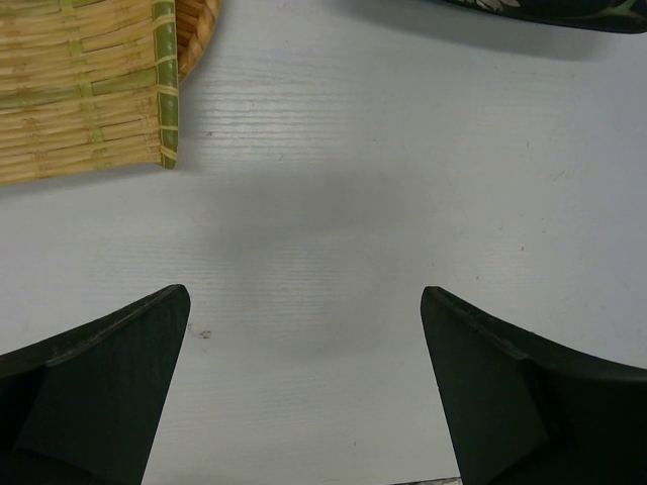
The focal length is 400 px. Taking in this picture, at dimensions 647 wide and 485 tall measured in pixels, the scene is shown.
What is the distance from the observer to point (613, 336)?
0.314m

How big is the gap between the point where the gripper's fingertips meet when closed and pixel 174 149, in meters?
0.100

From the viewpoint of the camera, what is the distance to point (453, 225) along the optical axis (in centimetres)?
27.1

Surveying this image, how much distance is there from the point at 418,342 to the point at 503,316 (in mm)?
69

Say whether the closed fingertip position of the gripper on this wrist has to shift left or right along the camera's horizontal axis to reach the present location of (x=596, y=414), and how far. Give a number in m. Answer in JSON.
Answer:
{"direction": "right", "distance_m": 0.046}

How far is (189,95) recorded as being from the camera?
228 millimetres

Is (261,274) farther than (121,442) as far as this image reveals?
Yes

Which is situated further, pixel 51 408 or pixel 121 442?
pixel 121 442

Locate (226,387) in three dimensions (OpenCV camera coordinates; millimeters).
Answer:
(-64, 96, 272)

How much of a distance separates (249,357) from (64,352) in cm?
19.3

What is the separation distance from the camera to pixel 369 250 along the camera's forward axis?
0.266m

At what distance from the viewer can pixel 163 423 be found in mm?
270

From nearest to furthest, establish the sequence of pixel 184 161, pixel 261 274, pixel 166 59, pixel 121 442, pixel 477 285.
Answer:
pixel 121 442 → pixel 166 59 → pixel 184 161 → pixel 261 274 → pixel 477 285

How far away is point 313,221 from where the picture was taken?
25.6cm

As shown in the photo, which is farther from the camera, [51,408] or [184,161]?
[184,161]

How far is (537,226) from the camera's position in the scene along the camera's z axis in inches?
11.09

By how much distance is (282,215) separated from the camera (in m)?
0.252

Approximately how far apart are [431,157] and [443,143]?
0.012m

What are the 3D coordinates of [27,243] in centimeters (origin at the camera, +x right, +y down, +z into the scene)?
(-17.3, -0.3, 23.2)

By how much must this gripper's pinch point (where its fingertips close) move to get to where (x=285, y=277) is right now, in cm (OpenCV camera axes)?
(-1.7, 0.2, 11.2)

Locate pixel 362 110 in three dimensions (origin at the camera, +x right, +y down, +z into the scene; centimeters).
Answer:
(2.7, -8.6, 24.5)

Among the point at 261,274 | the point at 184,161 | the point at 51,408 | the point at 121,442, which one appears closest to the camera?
the point at 51,408

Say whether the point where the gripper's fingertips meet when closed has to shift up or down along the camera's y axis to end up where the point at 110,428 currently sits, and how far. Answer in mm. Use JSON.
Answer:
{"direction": "down", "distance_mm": 27}

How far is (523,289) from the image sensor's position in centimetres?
29.1

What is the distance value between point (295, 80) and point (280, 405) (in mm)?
218

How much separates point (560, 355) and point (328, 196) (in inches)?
7.33

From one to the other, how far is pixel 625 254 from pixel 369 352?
210 mm
